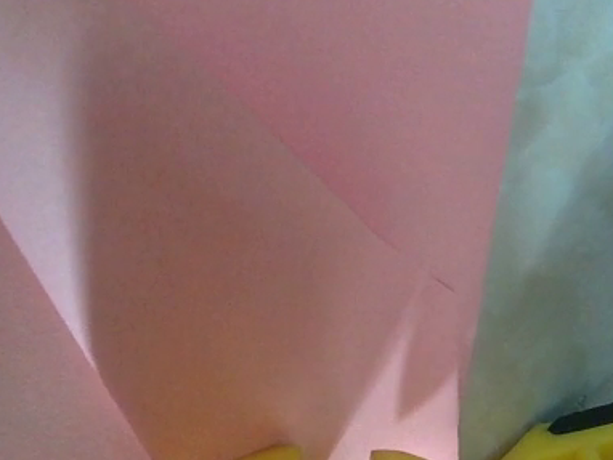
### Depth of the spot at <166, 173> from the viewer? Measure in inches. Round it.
I'd estimate 3in.

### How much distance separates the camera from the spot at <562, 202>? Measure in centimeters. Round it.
Its depth is about 12cm.

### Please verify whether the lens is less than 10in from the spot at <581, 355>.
yes

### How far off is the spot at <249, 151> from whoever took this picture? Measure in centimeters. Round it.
About 8cm from the camera.

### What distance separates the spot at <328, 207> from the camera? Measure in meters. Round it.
Estimated at 0.09m.

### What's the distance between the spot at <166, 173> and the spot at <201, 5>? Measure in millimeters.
Somewhere around 19mm.

